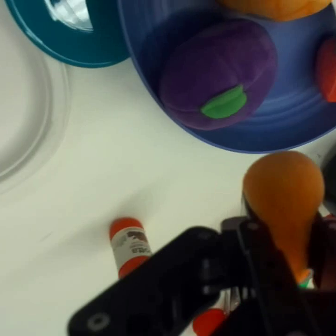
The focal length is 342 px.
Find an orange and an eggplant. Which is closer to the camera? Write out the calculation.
Orange: pixel (284, 182), depth ≈ 14.0 cm
Eggplant: pixel (219, 69), depth ≈ 21.2 cm
Comparison: 14.0 < 21.2
Closer to the camera: orange
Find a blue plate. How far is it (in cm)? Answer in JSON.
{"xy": [268, 137], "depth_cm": 31.2}
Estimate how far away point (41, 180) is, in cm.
27.8
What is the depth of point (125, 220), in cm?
32.4
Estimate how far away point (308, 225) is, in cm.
13.6
